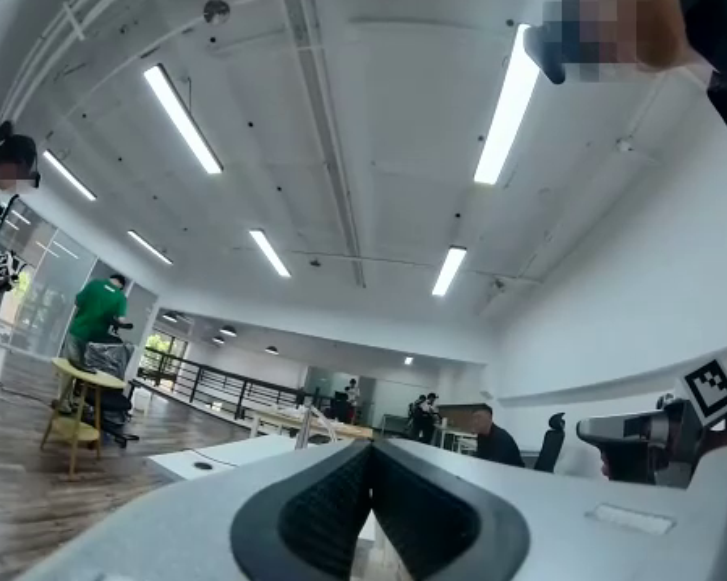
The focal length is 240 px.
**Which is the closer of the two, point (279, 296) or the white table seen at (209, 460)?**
The white table seen at (209, 460).

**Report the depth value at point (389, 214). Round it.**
11 feet.

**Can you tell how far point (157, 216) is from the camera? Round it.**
14 feet.

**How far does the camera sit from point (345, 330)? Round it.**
16 feet.

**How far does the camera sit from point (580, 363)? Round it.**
7 feet.

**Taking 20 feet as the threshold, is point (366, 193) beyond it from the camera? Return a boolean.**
False

